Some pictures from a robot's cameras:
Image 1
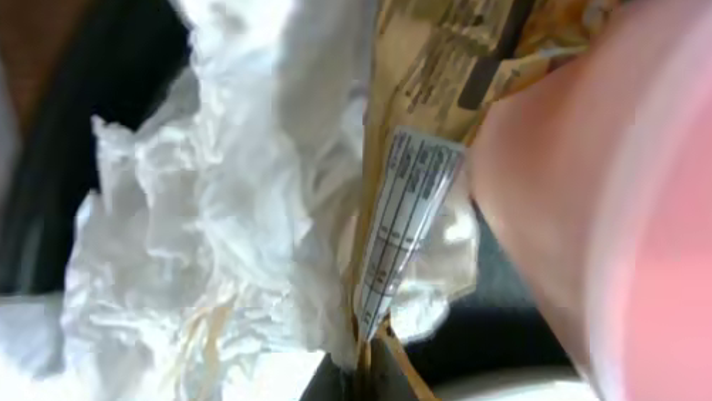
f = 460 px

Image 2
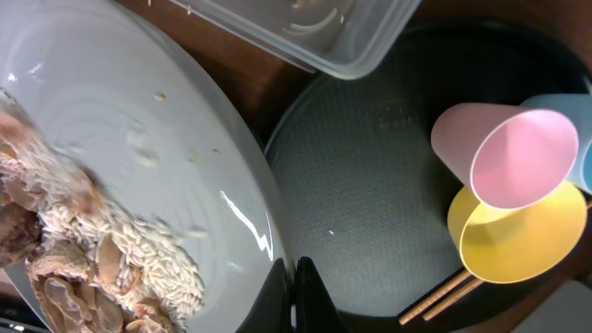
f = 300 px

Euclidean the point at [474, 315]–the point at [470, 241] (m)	0.119
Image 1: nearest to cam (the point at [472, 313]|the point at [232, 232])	point at [232, 232]
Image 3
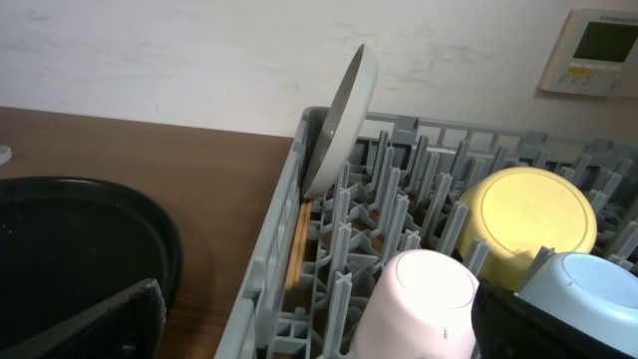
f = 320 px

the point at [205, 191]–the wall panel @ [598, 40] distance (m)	0.637
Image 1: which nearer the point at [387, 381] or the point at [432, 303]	point at [387, 381]
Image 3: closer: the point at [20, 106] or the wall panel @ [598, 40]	wall panel @ [598, 40]
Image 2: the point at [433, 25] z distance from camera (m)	0.247
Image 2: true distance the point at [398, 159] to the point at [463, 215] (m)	0.083
